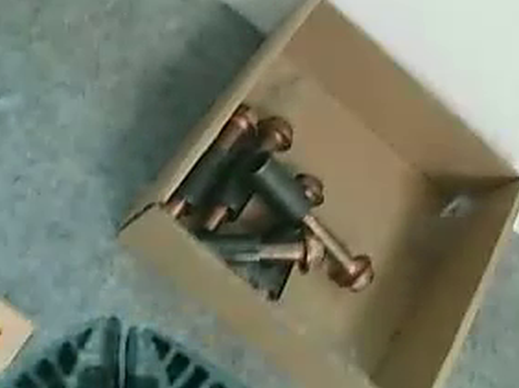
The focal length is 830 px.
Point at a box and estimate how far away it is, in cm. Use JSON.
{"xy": [422, 197], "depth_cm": 46.9}
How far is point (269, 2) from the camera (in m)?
0.447
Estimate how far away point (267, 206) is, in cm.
40.7
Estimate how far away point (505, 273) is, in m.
0.481
